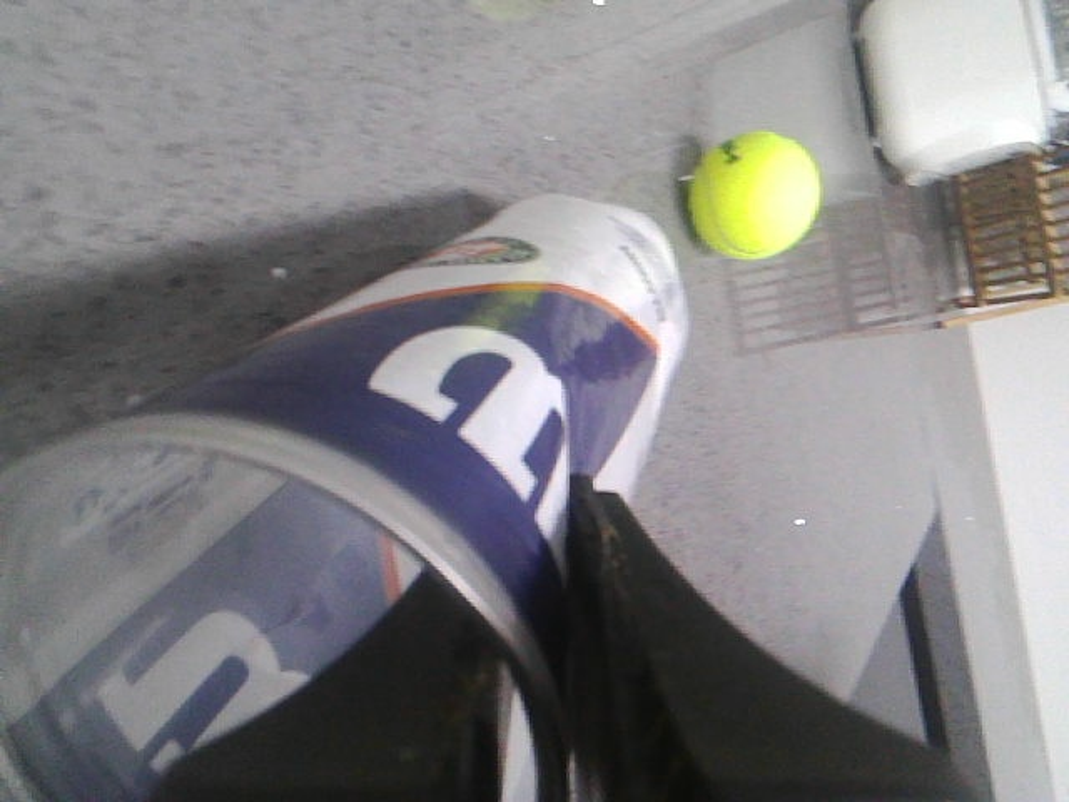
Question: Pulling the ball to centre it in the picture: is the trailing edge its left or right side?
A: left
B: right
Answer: B: right

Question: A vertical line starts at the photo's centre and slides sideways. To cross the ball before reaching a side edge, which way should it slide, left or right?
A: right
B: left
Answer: A: right

